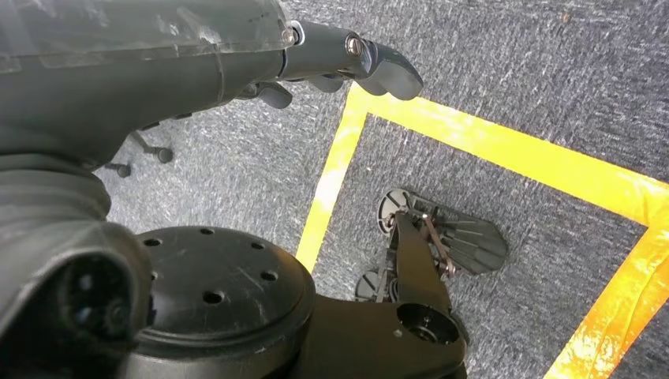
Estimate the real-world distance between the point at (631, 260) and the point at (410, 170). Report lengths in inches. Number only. 10.8
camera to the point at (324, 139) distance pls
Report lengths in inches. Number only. 23.9
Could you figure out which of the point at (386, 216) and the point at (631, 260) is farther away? point at (386, 216)
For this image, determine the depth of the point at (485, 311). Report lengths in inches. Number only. 18.1
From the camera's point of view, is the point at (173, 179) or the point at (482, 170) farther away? point at (173, 179)
